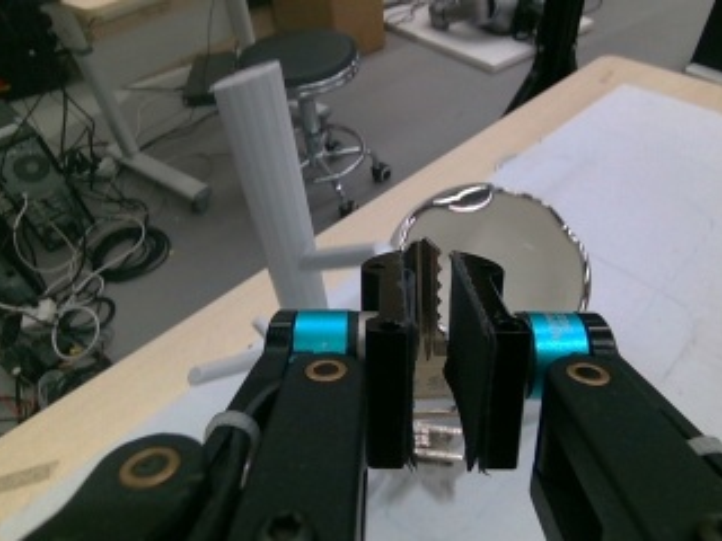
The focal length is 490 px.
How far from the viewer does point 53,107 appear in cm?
221.9

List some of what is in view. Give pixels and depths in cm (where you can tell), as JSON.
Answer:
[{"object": "ribbed post", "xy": [269, 179], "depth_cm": 15.2}, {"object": "bowl", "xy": [520, 255], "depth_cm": 35.5}, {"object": "thin peg", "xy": [341, 258], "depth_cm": 16.3}, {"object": "key", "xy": [425, 289]}]

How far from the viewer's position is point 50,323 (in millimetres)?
1264

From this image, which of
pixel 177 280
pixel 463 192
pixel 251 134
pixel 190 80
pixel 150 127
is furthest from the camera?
pixel 190 80

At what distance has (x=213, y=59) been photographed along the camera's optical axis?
2.314 meters

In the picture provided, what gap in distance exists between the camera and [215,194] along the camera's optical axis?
1643 millimetres

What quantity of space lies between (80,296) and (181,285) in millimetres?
269

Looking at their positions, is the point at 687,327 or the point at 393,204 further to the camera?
the point at 393,204

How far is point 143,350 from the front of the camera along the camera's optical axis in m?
0.423

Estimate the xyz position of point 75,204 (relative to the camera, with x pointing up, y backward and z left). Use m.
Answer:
(0.198, -1.473, 0.846)

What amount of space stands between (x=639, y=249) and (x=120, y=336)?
1.210m

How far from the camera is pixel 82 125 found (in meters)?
2.044

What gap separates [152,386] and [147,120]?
6.365 ft

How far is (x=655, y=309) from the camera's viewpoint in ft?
1.254

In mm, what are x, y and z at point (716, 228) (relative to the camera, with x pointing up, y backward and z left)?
(39, -441, -332)

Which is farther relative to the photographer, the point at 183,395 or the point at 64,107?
the point at 64,107

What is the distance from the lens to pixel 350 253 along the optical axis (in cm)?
16.0

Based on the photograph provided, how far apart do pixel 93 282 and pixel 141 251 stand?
0.155 m
